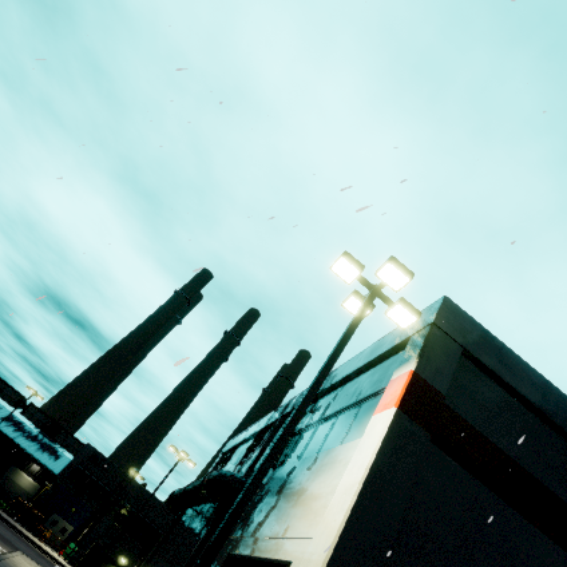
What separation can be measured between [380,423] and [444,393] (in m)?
1.69

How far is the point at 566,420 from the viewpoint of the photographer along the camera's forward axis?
10.2m

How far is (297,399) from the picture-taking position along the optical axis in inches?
739

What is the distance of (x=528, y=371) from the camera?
413 inches

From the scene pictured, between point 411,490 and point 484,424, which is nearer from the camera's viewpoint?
point 411,490

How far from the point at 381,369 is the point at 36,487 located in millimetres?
68931

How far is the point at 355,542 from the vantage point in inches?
294

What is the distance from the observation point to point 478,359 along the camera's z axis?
10119 millimetres

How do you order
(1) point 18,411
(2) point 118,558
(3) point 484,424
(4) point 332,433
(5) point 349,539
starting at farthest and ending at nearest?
(1) point 18,411, (2) point 118,558, (4) point 332,433, (3) point 484,424, (5) point 349,539

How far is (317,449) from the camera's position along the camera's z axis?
503 inches

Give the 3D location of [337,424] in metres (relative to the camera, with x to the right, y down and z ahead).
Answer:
(1.71, 4.14, 12.73)

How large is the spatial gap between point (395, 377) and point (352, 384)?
12.8ft

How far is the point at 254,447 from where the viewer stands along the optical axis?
2115 centimetres

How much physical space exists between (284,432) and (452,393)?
13.9 feet

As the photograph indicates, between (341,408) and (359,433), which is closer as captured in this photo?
(359,433)

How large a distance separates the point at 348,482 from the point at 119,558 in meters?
53.8

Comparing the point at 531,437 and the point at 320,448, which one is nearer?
the point at 531,437

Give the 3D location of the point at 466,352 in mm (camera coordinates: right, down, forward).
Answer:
(4579, 1733, 10206)

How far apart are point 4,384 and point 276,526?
74.1 meters

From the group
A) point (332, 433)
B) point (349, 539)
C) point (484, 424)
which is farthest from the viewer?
point (332, 433)

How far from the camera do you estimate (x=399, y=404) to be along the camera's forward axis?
29.2 ft

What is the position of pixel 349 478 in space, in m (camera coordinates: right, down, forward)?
(1.38, 3.79, 8.51)

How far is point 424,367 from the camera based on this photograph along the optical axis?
31.3ft
